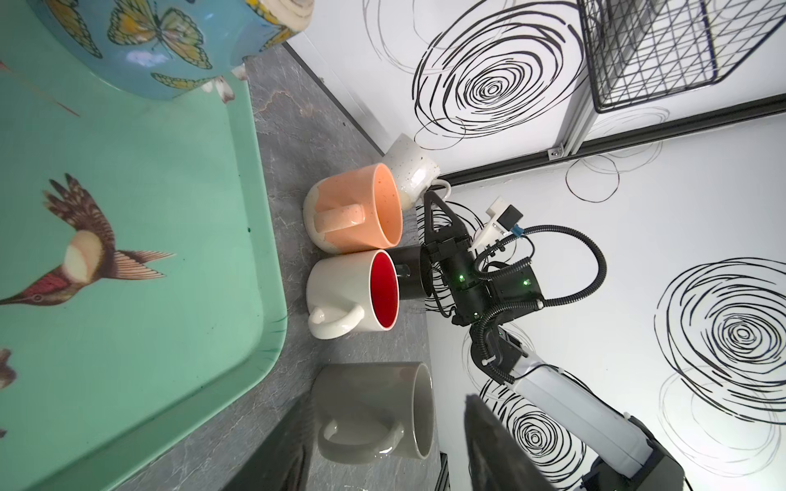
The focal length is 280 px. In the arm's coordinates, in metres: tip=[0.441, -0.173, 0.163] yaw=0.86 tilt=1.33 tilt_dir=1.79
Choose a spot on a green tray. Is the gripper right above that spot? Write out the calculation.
Green tray: pixel (129, 360)
Going straight down, the gripper lands at: (121, 402)
Error right in the picture ~ -0.002 m
Error up in the picture ~ 0.019 m
Picture right, in the arm's axes = (cos(yaw), sin(yaw)) = (cos(0.86), sin(0.86)) = (0.652, 0.758)
Picture up, in the arm's axes = (-sin(yaw), cos(yaw)) = (-0.758, 0.652)
Move = error right * picture right + error up * picture up = -0.002 * (0.652, 0.758) + 0.019 * (-0.758, 0.652) = (-0.016, 0.011) m
Target = tip + move = (0.441, -0.173) + (-0.016, 0.011) = (0.425, -0.162) m
Length of the move = sqrt((-0.016)**2 + 0.011**2) = 0.019 m
Lined up (within 0.02 m)? 0.019 < 0.02, so yes
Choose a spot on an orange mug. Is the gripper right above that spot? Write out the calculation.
Orange mug: pixel (353, 220)
Going straight down, the gripper lands at: (121, 402)
Error right in the picture ~ 0.091 m
Error up in the picture ~ 0.133 m
Picture right, in the arm's axes = (cos(yaw), sin(yaw)) = (cos(0.86), sin(0.86)) = (0.652, 0.758)
Picture up, in the arm's axes = (-sin(yaw), cos(yaw)) = (-0.758, 0.652)
Move = error right * picture right + error up * picture up = 0.091 * (0.652, 0.758) + 0.133 * (-0.758, 0.652) = (-0.041, 0.156) m
Target = tip + move = (0.441, -0.173) + (-0.041, 0.156) = (0.400, -0.017) m
Length of the move = sqrt((-0.041)**2 + 0.156**2) = 0.161 m
Lined up (within 0.02 m)? 0.161 >= 0.02, so no
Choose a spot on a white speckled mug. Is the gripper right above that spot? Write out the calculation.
White speckled mug: pixel (413, 167)
Going straight down, the gripper lands at: (121, 402)
Error right in the picture ~ 0.220 m
Error up in the picture ~ 0.281 m
Picture right, in the arm's axes = (cos(yaw), sin(yaw)) = (cos(0.86), sin(0.86)) = (0.652, 0.758)
Picture up, in the arm's axes = (-sin(yaw), cos(yaw)) = (-0.758, 0.652)
Move = error right * picture right + error up * picture up = 0.220 * (0.652, 0.758) + 0.281 * (-0.758, 0.652) = (-0.070, 0.350) m
Target = tip + move = (0.441, -0.173) + (-0.070, 0.350) = (0.371, 0.177) m
Length of the move = sqrt((-0.070)**2 + 0.350**2) = 0.357 m
Lined up (within 0.02 m)? 0.357 >= 0.02, so no
